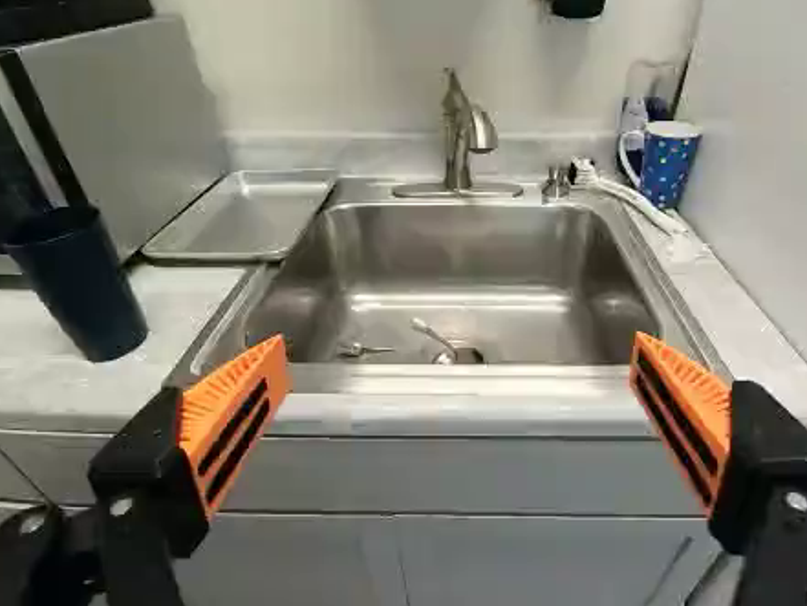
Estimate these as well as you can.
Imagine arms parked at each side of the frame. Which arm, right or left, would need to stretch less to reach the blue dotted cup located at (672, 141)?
Right.
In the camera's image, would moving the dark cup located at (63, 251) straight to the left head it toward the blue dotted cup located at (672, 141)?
No.
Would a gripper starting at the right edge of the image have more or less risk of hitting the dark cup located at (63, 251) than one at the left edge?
Less.
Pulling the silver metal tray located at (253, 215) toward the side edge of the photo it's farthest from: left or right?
Right.
